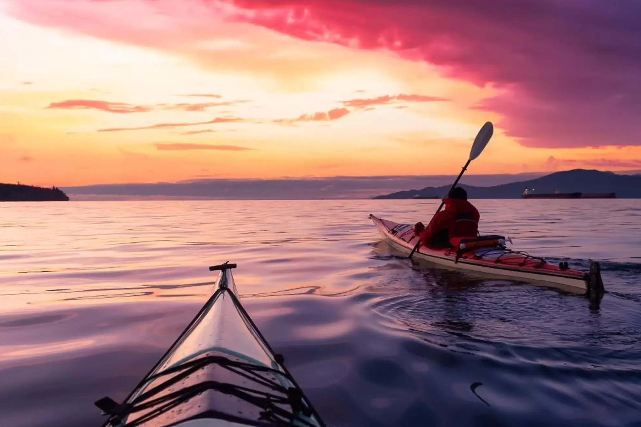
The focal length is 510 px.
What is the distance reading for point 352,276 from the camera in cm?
1201

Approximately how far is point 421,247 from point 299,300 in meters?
5.28

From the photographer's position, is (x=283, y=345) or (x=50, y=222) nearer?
(x=283, y=345)

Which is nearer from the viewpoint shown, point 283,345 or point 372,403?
point 372,403

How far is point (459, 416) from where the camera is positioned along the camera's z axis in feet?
13.9

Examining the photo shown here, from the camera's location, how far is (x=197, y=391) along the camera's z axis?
2957 millimetres

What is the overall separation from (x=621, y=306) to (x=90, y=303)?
9239 mm

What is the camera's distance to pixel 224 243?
2078 cm

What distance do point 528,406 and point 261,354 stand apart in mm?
2442

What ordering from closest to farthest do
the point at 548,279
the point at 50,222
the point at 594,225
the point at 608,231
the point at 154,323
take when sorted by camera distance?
the point at 154,323
the point at 548,279
the point at 608,231
the point at 594,225
the point at 50,222

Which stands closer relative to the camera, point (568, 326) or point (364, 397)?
point (364, 397)

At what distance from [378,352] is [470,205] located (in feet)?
24.4

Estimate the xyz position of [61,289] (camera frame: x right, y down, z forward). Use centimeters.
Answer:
(-534, 160, 1077)

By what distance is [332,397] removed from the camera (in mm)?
4725

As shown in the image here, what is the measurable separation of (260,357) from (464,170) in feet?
41.5

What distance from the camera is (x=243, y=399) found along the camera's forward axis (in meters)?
2.96

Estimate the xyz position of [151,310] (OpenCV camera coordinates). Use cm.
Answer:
(-279, 163, 857)

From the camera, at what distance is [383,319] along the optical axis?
7731 millimetres

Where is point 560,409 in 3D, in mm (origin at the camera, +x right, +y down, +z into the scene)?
(2129, 1738, 4310)

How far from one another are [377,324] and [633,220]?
113ft

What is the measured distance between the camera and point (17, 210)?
76174 mm

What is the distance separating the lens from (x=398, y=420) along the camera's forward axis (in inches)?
167

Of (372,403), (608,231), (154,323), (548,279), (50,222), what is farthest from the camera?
(50,222)
